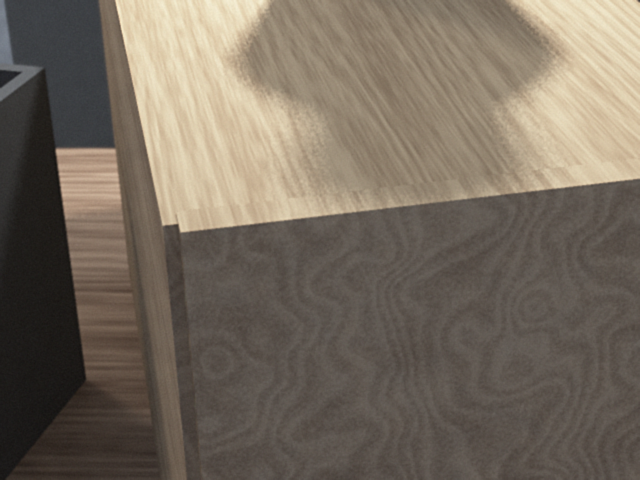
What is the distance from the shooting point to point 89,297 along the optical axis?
773 millimetres

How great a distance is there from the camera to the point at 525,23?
416 mm

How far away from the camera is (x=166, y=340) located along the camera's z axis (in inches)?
14.33

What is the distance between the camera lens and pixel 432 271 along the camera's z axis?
0.320 m

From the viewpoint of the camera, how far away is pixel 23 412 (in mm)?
639

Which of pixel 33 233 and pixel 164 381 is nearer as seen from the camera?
pixel 164 381

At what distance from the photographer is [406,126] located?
35.1 centimetres

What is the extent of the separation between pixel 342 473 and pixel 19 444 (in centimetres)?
33.3

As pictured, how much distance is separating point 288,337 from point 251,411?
0.072ft

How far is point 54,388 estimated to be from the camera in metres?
0.667

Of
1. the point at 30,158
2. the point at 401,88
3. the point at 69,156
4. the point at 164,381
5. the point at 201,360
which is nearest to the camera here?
the point at 201,360

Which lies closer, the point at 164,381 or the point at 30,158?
the point at 164,381

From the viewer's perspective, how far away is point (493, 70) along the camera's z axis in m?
0.383

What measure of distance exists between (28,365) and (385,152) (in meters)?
0.347

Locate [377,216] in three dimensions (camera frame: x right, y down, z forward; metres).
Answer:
(0.013, -0.005, 0.310)

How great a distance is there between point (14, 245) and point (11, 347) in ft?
0.155

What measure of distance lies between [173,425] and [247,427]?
0.204 feet

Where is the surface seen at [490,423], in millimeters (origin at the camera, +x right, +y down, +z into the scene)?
(43, 46, 344)

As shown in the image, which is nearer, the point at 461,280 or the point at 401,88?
the point at 461,280

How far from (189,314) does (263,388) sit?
2.8 centimetres

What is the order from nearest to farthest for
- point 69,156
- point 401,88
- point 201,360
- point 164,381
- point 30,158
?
point 201,360, point 401,88, point 164,381, point 30,158, point 69,156

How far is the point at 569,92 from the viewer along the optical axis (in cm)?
36.7

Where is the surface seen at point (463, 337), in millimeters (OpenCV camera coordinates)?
(35, 24, 330)
